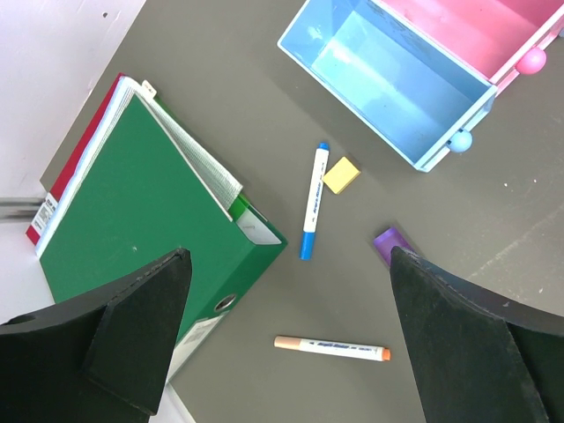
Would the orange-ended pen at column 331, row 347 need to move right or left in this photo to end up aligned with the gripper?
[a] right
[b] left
b
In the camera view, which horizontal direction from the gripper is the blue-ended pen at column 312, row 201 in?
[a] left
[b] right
b
